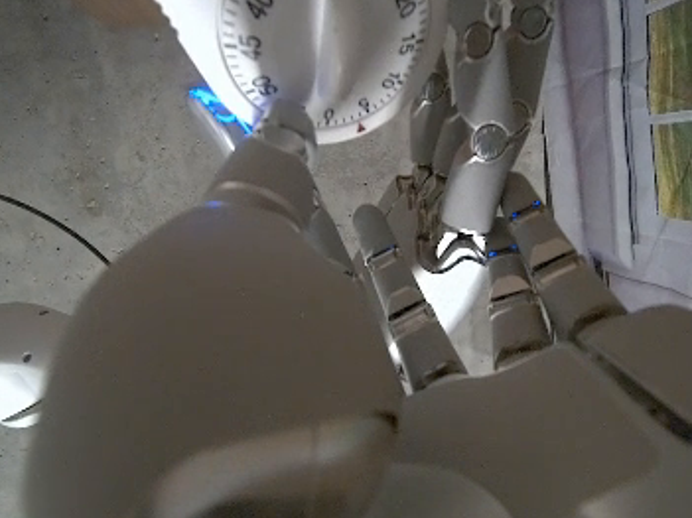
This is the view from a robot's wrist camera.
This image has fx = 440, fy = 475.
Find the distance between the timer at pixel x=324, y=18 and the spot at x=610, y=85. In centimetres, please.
65.6 cm
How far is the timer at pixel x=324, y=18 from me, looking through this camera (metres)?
0.124 m
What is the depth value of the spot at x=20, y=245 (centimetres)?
95.4 cm
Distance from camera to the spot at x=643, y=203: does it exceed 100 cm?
no
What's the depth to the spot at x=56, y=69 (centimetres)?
93.9 cm
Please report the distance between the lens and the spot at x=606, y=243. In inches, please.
27.5 in
